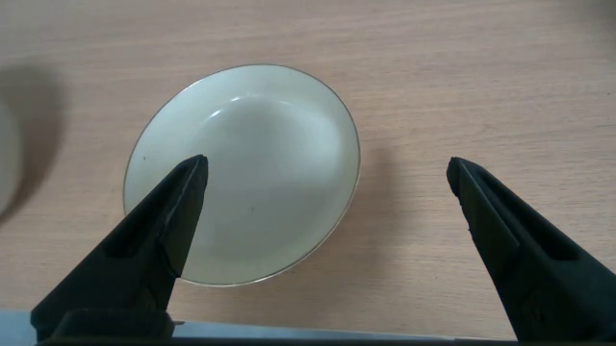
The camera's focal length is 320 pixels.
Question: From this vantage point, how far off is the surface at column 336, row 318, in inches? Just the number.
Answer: 6.0

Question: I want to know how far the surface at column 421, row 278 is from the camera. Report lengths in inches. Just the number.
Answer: 6.1

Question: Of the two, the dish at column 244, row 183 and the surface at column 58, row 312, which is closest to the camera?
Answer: surface at column 58, row 312

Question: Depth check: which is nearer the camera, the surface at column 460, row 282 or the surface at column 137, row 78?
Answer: surface at column 460, row 282

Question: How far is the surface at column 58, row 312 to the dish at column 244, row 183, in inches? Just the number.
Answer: 5.5

